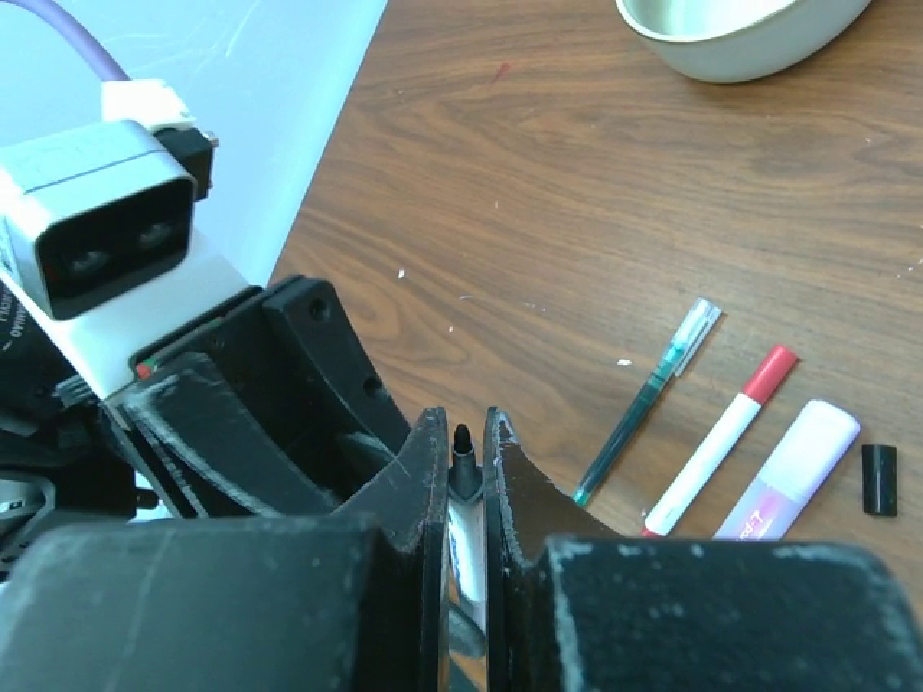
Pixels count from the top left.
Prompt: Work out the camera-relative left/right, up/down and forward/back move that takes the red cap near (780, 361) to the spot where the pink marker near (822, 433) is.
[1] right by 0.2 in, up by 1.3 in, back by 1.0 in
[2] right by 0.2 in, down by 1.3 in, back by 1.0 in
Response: [2]

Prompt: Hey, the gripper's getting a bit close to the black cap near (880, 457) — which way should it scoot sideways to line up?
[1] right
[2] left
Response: [1]

